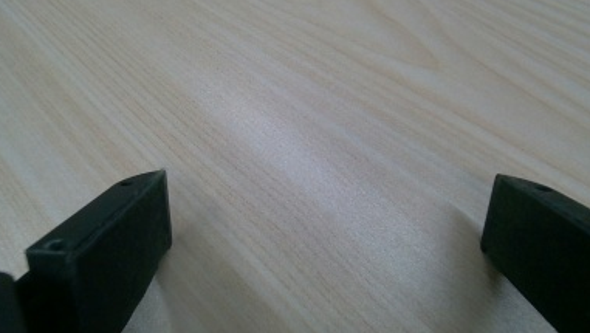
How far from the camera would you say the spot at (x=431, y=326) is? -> 8.9 cm
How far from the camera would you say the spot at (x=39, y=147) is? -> 11.2 cm
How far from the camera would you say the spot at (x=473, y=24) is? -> 14.0 cm
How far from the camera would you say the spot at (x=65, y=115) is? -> 11.8 cm
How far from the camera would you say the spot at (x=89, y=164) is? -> 10.9 cm
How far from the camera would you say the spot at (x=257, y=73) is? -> 12.6 cm
